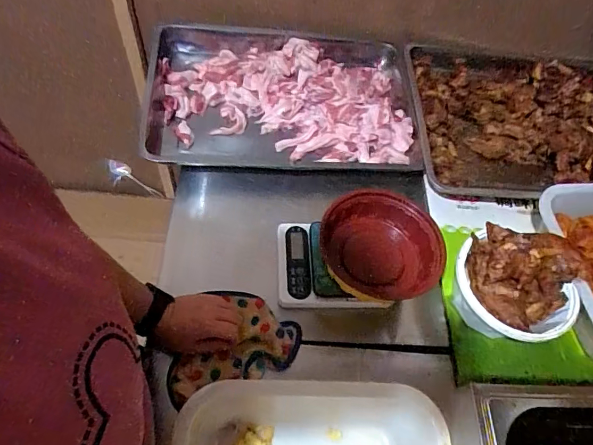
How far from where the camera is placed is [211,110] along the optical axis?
2.600 ft

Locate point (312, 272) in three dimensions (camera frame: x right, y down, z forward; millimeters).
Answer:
(24, 74, 615)

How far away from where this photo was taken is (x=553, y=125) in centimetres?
77.5

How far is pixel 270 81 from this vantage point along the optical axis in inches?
32.18

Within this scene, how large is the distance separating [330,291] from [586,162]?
0.537 meters

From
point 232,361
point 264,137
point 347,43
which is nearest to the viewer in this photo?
point 232,361

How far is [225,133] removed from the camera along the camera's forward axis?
2.540 feet

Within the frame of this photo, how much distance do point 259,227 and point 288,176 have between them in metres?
0.118

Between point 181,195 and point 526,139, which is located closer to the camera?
point 181,195

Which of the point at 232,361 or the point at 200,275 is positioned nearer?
the point at 232,361

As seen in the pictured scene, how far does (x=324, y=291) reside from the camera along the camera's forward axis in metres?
0.598

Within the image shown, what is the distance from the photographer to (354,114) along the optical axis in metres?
0.792

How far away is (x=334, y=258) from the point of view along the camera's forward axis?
0.643 metres

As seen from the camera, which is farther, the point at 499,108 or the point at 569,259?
the point at 499,108

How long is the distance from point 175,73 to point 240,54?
15.8cm

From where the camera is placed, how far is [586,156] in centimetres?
75.2

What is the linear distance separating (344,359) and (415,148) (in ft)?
1.325

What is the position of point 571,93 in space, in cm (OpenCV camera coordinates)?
(51.2, -23.9, 78.5)

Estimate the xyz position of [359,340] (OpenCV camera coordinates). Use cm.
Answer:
(9.0, 16.9, 60.2)

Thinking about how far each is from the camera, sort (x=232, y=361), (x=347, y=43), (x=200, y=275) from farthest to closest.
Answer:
(x=347, y=43)
(x=200, y=275)
(x=232, y=361)

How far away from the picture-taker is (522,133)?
2.592 ft

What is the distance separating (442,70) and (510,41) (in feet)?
0.485

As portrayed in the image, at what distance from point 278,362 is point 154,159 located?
37.3cm
